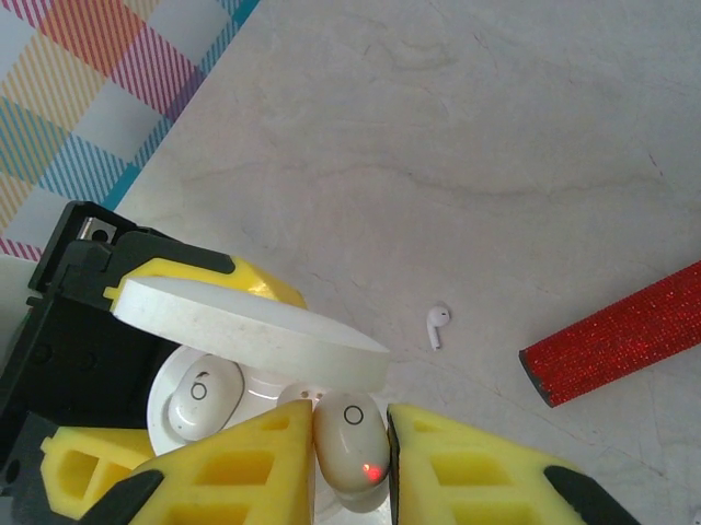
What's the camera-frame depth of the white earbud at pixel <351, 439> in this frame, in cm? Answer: 8.1 centimetres
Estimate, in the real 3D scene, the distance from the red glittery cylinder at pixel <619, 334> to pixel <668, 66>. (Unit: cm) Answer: 20.7 centimetres
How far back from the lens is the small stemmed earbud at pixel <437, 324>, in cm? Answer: 32.9 centimetres
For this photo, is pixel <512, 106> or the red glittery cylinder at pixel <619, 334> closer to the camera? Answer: the red glittery cylinder at pixel <619, 334>
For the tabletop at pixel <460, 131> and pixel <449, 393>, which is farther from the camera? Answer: the tabletop at pixel <460, 131>
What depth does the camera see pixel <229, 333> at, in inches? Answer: 2.9 inches
